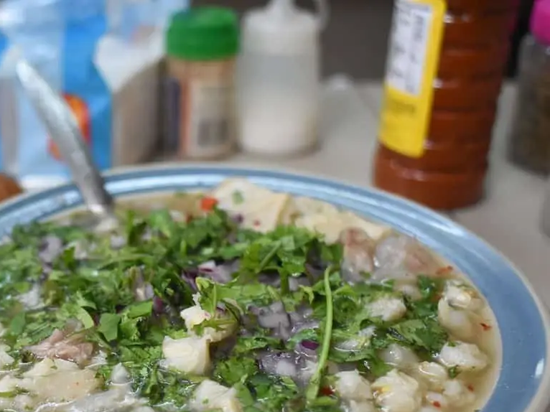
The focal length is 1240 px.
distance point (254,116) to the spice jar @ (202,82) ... 5cm
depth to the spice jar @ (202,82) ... 73cm
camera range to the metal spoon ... 65cm
